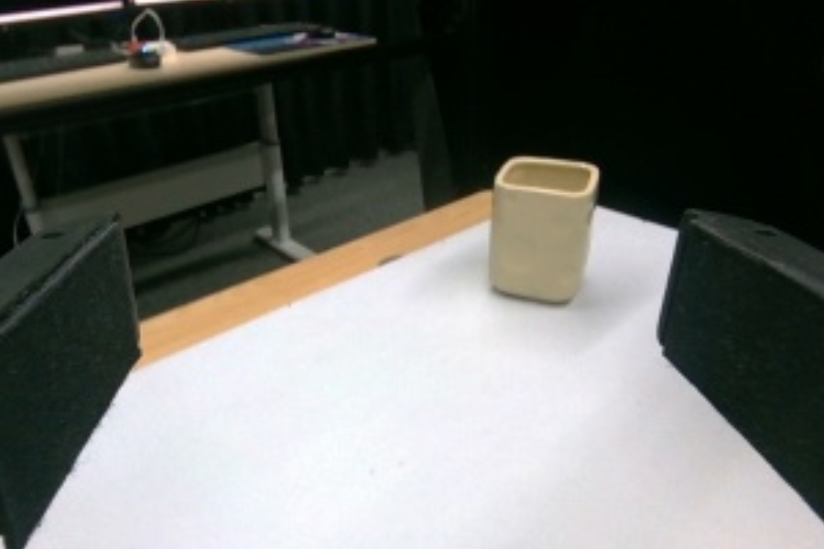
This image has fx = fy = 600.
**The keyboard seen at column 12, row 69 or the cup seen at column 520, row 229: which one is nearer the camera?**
cup

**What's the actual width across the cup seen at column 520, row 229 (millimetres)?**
80

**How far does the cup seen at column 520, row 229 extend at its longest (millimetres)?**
125

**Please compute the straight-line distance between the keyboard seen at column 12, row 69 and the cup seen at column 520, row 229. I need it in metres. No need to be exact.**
1.24

